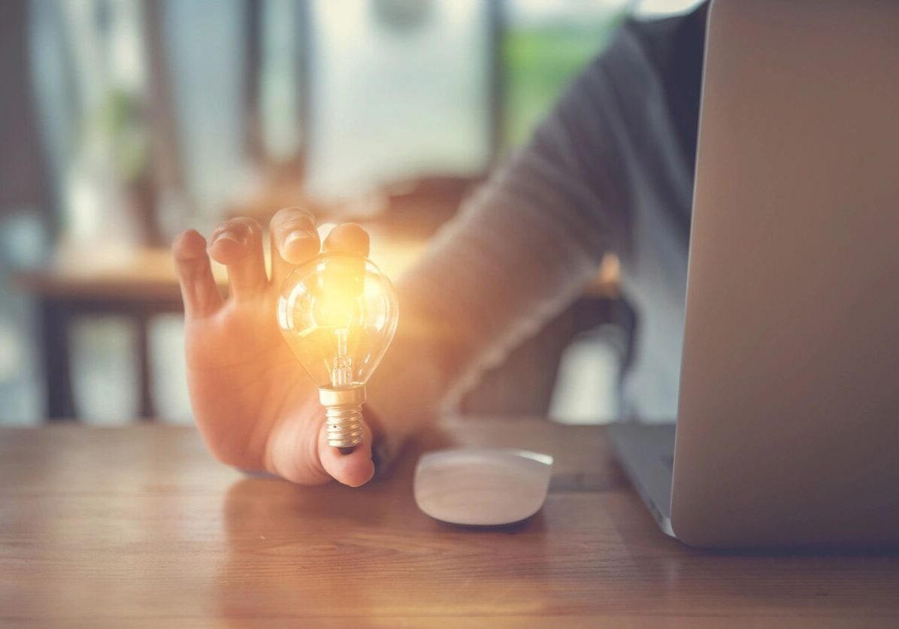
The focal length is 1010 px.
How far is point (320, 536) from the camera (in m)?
0.434
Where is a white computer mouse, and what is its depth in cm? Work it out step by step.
Pixel: (481, 485)
Opposite edges: (414, 487), (547, 483)
Apparent size = sqrt((547 - 414)^2 + (487 - 483)^2) = 133 px
Physical size: about 6.1 cm
Distance from the camera = focal length * physical size / apparent size = 1010 * 6.1 / 133 = 46.3 cm
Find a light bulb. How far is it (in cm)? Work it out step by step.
Pixel: (339, 333)
Opposite edges: (334, 253), (346, 451)
Apparent size = sqrt((346 - 334)^2 + (451 - 253)^2) = 198 px
Physical size: about 8.0 cm
Distance from the camera = focal length * physical size / apparent size = 1010 * 8.0 / 198 = 40.8 cm
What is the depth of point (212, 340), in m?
0.441
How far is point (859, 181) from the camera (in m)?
0.386
